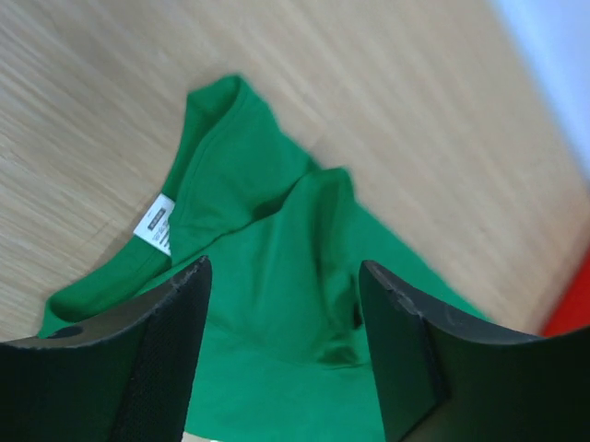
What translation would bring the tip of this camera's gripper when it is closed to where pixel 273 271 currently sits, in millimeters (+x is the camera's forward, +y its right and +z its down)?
(126, -14, 18)

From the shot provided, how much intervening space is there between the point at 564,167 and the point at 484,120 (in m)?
0.166

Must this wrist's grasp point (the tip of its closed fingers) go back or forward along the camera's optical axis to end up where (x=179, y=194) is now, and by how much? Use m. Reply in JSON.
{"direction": "forward", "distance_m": 0.084}

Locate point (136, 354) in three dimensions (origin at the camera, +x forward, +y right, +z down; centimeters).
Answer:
(7.6, -3.3, 2.8)

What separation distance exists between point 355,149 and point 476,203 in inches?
6.58

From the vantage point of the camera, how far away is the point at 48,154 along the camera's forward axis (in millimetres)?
208

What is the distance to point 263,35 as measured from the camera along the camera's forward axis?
0.254m

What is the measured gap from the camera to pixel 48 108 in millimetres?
205

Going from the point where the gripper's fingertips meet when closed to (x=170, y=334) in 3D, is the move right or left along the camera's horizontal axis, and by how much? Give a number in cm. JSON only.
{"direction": "left", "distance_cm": 3.0}

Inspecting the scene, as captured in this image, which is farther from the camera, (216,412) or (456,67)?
(456,67)

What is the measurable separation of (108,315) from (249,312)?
0.619ft

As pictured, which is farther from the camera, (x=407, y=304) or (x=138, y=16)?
(x=138, y=16)

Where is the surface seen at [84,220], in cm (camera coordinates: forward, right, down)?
(22.2, -13.1, -0.2)

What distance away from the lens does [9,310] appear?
0.211 meters

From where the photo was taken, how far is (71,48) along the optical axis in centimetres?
20.6

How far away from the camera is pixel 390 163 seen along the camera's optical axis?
0.322 m

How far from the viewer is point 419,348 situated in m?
0.084

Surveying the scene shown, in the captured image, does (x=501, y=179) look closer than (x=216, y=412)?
No

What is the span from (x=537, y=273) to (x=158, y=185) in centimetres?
46.4

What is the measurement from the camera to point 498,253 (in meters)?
0.412

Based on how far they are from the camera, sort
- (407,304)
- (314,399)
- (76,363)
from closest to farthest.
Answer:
(76,363) → (407,304) → (314,399)

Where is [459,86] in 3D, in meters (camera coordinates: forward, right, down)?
(0.346, 0.158, -0.132)

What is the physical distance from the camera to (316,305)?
11.87 inches

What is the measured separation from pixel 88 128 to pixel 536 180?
45.9 cm

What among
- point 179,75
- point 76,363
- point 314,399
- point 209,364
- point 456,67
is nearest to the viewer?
point 76,363

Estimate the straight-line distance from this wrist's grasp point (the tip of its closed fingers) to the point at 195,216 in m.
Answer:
0.115

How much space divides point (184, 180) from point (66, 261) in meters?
0.087
